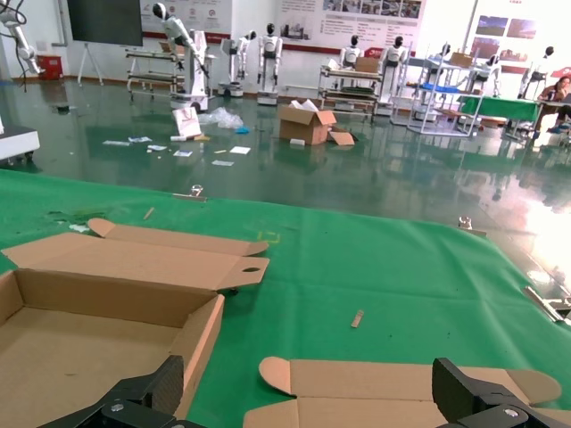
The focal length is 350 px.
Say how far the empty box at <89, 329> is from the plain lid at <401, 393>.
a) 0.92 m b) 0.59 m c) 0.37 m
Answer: c
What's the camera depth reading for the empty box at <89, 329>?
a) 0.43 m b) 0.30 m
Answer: a
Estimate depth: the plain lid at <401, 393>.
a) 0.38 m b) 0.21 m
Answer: a
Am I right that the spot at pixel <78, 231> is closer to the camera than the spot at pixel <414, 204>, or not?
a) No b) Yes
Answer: b
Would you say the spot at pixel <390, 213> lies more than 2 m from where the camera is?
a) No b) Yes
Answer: b
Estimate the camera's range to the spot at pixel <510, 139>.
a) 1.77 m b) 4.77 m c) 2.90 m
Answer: b
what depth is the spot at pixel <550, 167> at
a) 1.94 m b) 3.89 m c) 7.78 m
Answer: b
